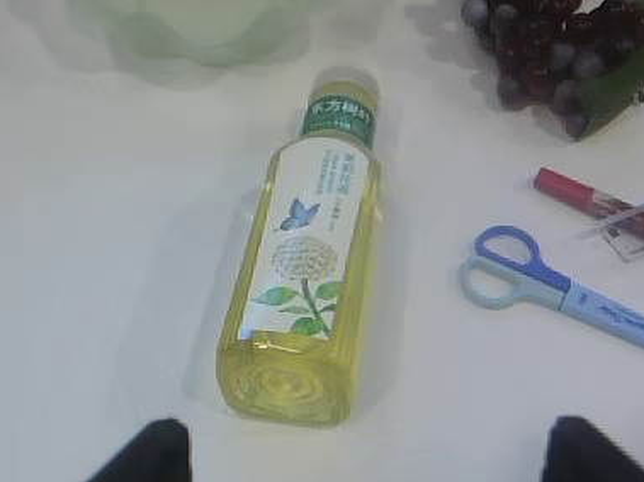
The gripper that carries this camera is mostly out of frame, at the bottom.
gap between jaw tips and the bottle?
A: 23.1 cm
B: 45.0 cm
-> A: 23.1 cm
